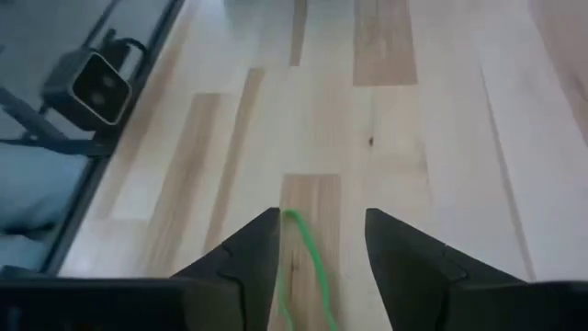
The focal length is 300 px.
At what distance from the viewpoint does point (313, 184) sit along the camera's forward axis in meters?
0.193

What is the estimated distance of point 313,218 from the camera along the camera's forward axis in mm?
183

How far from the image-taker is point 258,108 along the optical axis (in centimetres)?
23.2

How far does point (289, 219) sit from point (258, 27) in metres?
0.192

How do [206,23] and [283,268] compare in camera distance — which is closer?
[283,268]

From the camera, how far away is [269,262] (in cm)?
8.5

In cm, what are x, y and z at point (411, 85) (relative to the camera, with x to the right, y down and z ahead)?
(8.3, -6.0, 21.7)

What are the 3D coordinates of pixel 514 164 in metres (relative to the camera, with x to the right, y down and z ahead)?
(0.129, -0.002, 0.176)

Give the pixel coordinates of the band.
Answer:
[303,244]

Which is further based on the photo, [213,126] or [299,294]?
[213,126]

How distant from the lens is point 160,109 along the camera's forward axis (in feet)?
0.822

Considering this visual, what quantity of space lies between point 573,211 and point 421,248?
144 mm

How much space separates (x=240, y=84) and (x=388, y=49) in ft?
0.403

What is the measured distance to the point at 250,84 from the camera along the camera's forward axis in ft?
0.809

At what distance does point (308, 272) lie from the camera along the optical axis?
0.169 meters

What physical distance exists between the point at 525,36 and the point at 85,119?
33.1 cm

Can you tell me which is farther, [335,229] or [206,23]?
[206,23]

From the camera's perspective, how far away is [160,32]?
0.306 m
